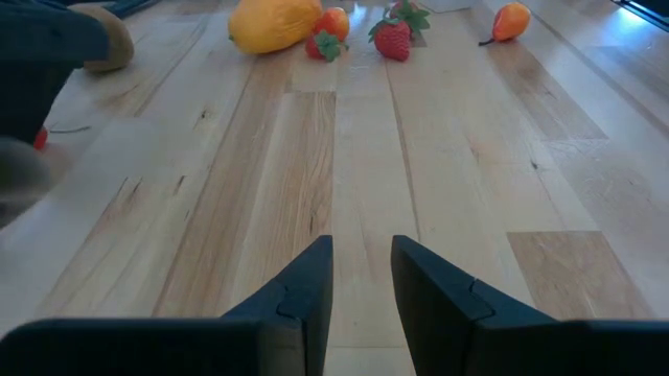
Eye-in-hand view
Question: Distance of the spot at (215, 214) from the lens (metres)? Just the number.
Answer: 0.185

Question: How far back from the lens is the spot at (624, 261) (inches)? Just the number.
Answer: 6.0

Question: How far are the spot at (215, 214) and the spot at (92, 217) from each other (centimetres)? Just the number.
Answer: 7.1

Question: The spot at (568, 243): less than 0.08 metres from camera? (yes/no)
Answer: No

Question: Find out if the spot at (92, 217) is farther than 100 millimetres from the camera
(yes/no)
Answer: Yes

